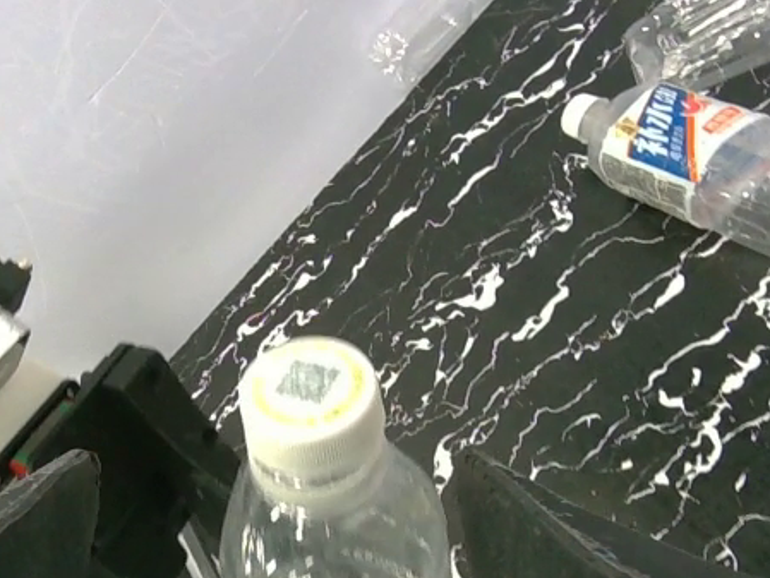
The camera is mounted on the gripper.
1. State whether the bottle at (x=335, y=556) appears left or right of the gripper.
Right!
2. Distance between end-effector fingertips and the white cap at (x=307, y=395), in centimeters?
I estimate 2.2 centimeters.
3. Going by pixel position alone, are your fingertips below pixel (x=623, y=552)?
No.
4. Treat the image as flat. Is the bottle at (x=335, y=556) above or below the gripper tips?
In the image, the bottle at (x=335, y=556) is below the gripper tips.
